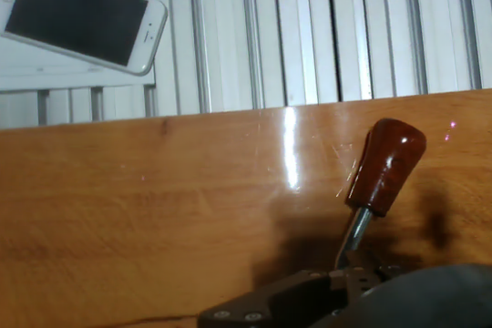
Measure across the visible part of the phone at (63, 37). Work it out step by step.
True size: about 12.6 cm
Opposite edges: (8, 37), (159, 37)
Size in the image = 159 - 8 = 151 px
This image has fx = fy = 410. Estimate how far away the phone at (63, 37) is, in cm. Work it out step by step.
Depth = focal length * true size / size in the image = 410 * 12.6 / 151 = 34.2 cm
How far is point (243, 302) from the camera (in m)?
0.115
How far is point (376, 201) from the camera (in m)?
0.298
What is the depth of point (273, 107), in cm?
34.5
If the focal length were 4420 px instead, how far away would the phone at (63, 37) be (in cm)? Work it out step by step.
Depth = focal length * true size / size in the image = 4420 * 12.6 / 151 = 368.8 cm
